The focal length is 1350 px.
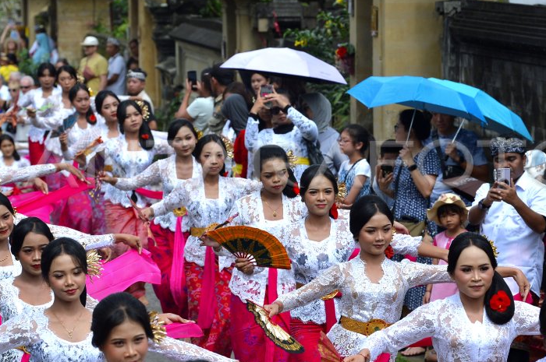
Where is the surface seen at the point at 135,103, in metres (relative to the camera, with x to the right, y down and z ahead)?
(-1.26, -0.72, 12.43)

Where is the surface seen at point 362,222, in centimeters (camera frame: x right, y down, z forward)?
(49, 23, 747)

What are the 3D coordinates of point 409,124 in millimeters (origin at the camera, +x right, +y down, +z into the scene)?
(1104, -453, 10871)

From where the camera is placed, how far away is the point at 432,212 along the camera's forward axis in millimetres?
9316

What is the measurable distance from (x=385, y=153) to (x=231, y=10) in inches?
395

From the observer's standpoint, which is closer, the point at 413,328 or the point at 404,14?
the point at 413,328

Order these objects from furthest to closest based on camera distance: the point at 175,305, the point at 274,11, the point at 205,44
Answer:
the point at 205,44, the point at 274,11, the point at 175,305

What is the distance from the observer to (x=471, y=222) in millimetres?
9630

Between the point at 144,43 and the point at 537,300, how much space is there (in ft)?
62.8

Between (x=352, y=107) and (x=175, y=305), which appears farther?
(x=352, y=107)

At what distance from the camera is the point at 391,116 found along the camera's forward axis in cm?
1550

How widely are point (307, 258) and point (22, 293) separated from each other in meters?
1.95

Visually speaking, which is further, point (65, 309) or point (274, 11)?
point (274, 11)

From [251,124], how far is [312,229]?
3640 millimetres

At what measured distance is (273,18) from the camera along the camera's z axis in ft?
59.9

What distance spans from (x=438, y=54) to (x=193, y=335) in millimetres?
9078

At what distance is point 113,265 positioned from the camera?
8509 millimetres

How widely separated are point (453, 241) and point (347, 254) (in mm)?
1723

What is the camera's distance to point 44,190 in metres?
11.2

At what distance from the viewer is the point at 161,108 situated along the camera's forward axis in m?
24.7

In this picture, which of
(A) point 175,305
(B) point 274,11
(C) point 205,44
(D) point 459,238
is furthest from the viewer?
(C) point 205,44

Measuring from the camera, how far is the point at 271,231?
28.8 ft

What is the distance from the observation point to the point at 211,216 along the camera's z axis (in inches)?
402
